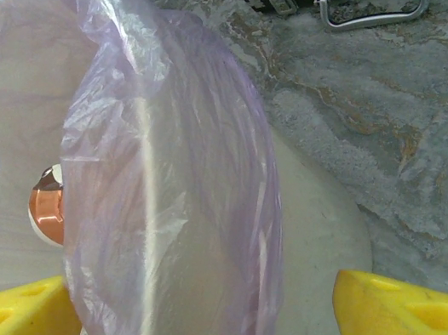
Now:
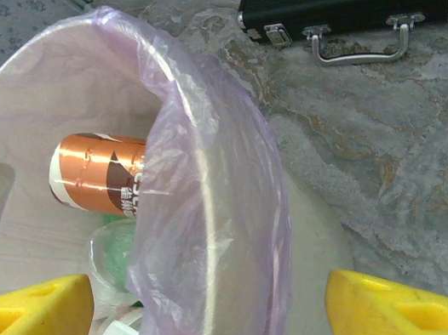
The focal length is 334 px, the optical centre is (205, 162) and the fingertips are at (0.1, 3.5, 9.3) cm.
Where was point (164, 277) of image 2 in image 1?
[99, 272]
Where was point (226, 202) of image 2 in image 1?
[178, 169]
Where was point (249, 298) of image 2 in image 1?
[217, 299]
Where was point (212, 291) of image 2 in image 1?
[155, 292]
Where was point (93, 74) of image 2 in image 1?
[66, 46]
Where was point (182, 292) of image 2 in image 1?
[119, 294]
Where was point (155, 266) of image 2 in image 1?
[90, 257]
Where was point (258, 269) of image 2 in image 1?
[233, 260]
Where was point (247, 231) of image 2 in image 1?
[211, 210]
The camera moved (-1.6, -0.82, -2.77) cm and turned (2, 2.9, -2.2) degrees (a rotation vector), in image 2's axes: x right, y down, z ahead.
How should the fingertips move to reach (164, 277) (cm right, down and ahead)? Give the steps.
In image 1: (99, 272)
Lens distortion: small
Without the rotation = (99, 272) rotated by (-2, -2.9, 2.2) degrees = (74, 283)
Parallax in x = 74 − 164 = -90 px
Pixels from centre = 74 − 205 = -131 px
Depth = (focal length × move right − pixels from centre × move ahead) / parallax = (334 × (-1.6) − (-131) × (-2.77)) / (-90) = (-534.4 − 362.87) / (-90) = -897.27 / (-90) = 10.0 cm
Right of the camera = (x − centre x) × depth / focal length = (164 − 205) × 10.0 / 334 = -1.2 cm
Down from the camera = (y − centre y) × depth / focal length = (277 − 162) × 10.0 / 334 = 3.4 cm
From the fingertips = (right, down, depth) − fingertips = (-1.2, 3.4, 10.0) − (0.1, 3.5, 9.3) = (-1.3, -0.1, 0.7) cm
If I closed now, would that point be between the fingertips? maybe
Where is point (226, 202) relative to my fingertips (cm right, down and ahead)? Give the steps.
In image 1: (178, 169)
Lens distortion: small
Without the rotation = (178, 169) rotated by (-2, -2.9, 2.2) degrees = (160, 179)
Parallax in x = 160 − 226 = -66 px
Pixels from centre = 160 − 205 = -45 px
Depth = (focal length × move right − pixels from centre × move ahead) / parallax = (334 × (-1.6) − (-45) × (-2.77)) / (-66) = (-534.4 − 124.65) / (-66) = -659.05 / (-66) = 10.0 cm
Right of the camera = (x − centre x) × depth / focal length = (226 − 205) × 10.0 / 334 = 0.6 cm
Down from the camera = (y − centre y) × depth / focal length = (202 − 162) × 10.0 / 334 = 1.2 cm
From the fingertips = (right, down, depth) − fingertips = (0.6, 1.2, 10.0) − (0.1, 3.5, 9.3) = (0.5, -2.3, 0.7) cm
If I closed now, would that point be between the fingertips? no
